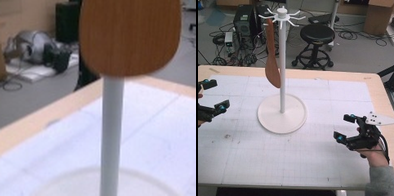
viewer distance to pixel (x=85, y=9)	21.9 centimeters
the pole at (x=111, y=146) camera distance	31.2 centimeters
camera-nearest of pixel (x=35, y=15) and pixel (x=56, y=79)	Pixel (x=56, y=79)
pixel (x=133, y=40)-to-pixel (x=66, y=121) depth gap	35.5 centimeters
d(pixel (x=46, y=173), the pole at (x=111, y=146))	17.5 centimeters
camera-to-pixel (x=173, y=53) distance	24.1 centimeters
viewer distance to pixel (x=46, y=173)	45.0 centimeters
